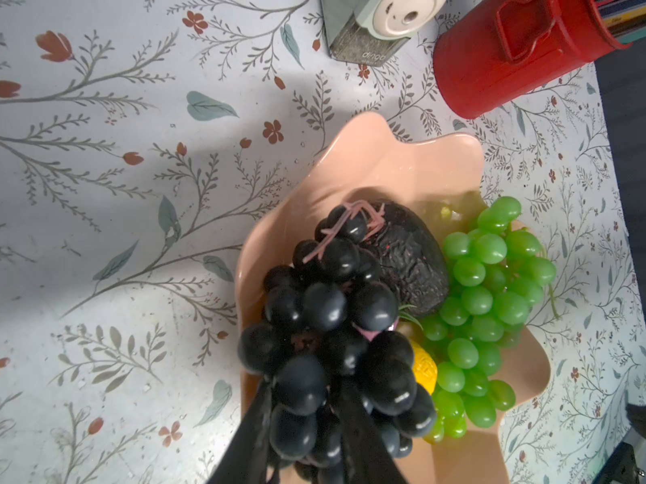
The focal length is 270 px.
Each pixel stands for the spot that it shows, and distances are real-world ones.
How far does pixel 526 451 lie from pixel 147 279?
1.389 ft

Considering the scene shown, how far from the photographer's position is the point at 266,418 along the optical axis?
78mm

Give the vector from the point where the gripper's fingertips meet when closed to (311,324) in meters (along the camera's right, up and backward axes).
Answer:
(0.003, 0.022, -0.009)

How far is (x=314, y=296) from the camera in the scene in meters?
0.102

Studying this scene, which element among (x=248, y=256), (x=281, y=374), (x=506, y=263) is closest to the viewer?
(x=281, y=374)

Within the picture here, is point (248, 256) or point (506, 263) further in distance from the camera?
point (506, 263)

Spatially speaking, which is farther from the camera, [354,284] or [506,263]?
[506,263]

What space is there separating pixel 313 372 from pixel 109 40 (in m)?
0.204

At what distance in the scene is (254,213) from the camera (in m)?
0.187

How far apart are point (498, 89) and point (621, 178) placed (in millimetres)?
477

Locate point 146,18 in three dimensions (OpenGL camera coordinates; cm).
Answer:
(-11.0, 13.0, -16.1)

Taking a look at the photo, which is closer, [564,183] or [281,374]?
[281,374]

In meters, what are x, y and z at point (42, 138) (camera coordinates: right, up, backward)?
(-0.149, 0.051, -0.133)

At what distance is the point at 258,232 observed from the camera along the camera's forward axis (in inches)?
4.66

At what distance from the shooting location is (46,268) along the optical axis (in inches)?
5.14

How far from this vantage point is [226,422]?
169mm

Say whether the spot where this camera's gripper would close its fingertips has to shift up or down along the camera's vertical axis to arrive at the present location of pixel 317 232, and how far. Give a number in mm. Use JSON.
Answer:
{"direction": "up", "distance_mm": 55}

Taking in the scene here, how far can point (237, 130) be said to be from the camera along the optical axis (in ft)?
0.607

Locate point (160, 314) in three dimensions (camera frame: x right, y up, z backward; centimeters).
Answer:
(-9.7, -4.1, -15.5)

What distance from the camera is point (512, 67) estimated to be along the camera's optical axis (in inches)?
9.56

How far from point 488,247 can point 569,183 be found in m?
0.354

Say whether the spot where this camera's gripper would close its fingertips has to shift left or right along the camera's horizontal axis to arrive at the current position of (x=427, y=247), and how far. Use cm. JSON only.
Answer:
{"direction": "right", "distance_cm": 7.4}

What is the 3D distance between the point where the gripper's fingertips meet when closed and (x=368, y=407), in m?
0.024

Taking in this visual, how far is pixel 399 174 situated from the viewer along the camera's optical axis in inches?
8.00

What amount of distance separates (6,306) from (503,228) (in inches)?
11.61

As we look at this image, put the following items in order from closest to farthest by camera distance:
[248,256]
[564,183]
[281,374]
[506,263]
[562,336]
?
1. [281,374]
2. [248,256]
3. [506,263]
4. [562,336]
5. [564,183]

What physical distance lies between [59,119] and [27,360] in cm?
11.8
